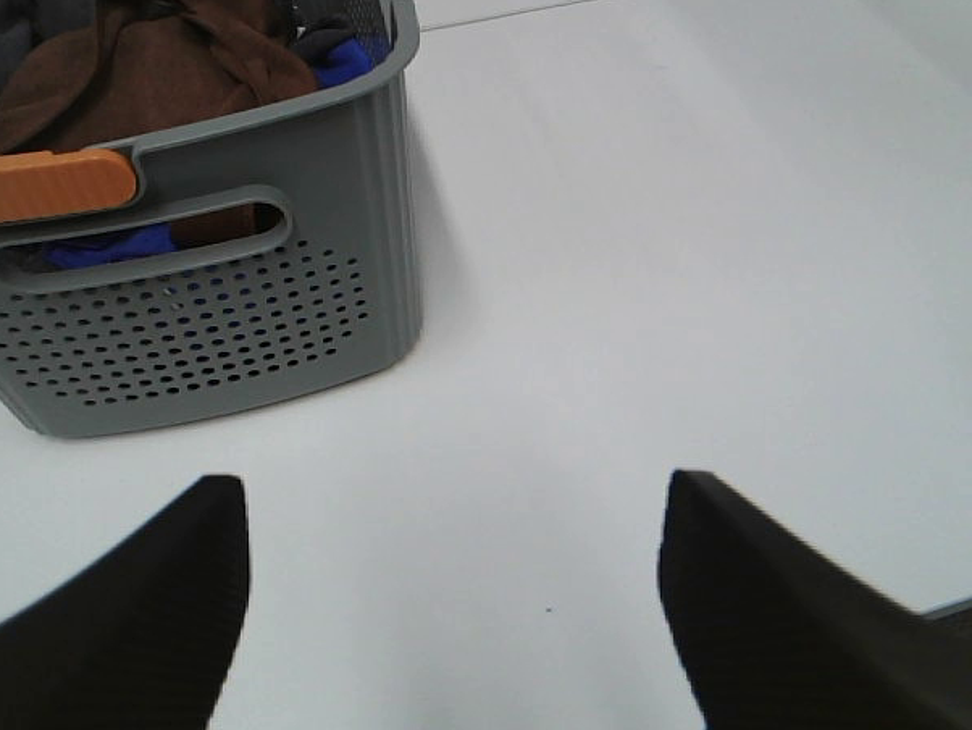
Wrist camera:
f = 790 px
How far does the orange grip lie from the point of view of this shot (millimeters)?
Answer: 290 mm
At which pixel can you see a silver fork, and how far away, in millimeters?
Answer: not in frame
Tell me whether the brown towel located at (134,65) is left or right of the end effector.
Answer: left
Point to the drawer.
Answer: no drawer in view
